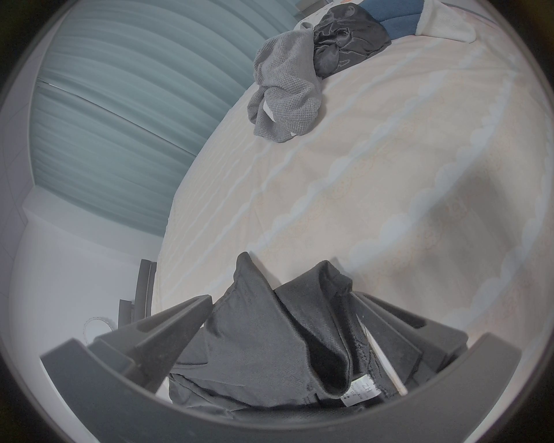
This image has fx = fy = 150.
- How far back from the lens is the spot at (x=183, y=173)? Use a full sentence.
- The spot at (x=183, y=173) appears at a camera distance of 141.9 centimetres.
- camera to the spot at (x=317, y=86) longer than camera to the spot at (x=303, y=225)?
- yes
- Which of the spot at (x=403, y=228) and the spot at (x=296, y=174) is at the front, depth-wise? Use a full sentence.
- Out of the spot at (x=403, y=228) and the spot at (x=296, y=174), closest to the camera is the spot at (x=403, y=228).
- The spot at (x=161, y=270): less than 30 centimetres from camera?
- no
- Does the gap between the lens and the spot at (x=331, y=341) exceed 6 centimetres?
- yes
